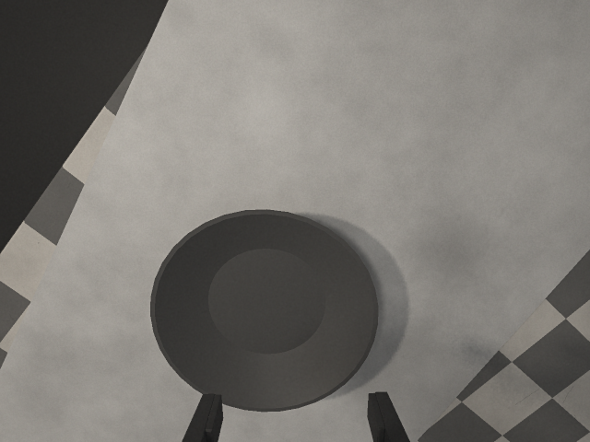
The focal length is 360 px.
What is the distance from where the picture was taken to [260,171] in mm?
232

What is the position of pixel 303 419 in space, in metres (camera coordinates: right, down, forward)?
(0.007, 0.160, 0.287)

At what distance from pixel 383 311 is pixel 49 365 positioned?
0.257 m

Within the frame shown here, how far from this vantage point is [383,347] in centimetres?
26.9

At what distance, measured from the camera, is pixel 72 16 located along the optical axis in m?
0.767

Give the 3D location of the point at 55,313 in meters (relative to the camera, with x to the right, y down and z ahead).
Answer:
(-0.175, 0.068, 0.262)

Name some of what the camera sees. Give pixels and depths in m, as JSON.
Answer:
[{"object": "plate", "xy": [264, 310], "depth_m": 0.256}]

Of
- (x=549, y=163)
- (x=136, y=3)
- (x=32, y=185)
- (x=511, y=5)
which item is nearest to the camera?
(x=511, y=5)

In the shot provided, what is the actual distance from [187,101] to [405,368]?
0.246 m

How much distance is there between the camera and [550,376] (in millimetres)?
276

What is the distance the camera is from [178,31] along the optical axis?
210 mm

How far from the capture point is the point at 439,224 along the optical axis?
242mm

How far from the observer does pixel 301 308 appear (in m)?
0.255

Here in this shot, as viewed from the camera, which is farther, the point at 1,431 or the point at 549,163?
the point at 1,431

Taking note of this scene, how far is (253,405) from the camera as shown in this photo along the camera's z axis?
25.4cm

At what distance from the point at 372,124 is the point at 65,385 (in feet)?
0.989

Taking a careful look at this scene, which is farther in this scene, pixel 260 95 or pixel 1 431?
pixel 1 431

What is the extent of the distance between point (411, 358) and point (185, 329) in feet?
0.553
